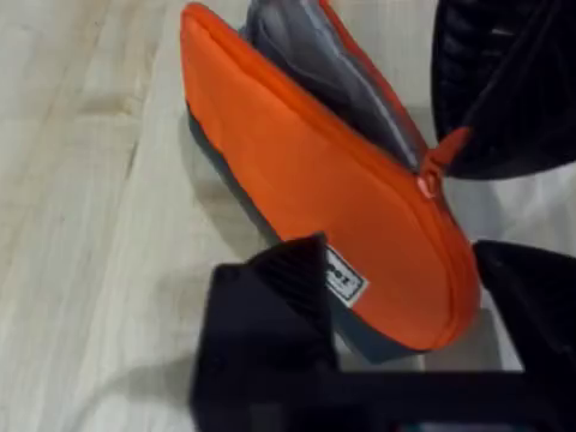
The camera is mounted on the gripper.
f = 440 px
I want the one farther from the camera, the spot at pixel (173, 109) or the spot at pixel (83, 367).
A) the spot at pixel (83, 367)
B) the spot at pixel (173, 109)
B)
Under 14 centimetres from the camera, the spot at pixel (168, 73)?
A) Yes
B) No
B)
Which has the larger distance to the camera, the spot at pixel (450, 175) or the bag at pixel (329, 205)?
A) the spot at pixel (450, 175)
B) the bag at pixel (329, 205)
B)
Depth of the spot at pixel (4, 119) from the viewer?
A) 31 centimetres
B) 3 centimetres
C) 7 centimetres
D) 14 centimetres
A)
Depth reading at the spot at pixel (411, 34)?
A) 160 centimetres
B) 35 centimetres
C) 75 centimetres
D) 341 centimetres
B)
So how far away from us is the spot at pixel (376, 55) in this picture?
A) 17 centimetres
B) 34 centimetres
C) 68 centimetres
B)
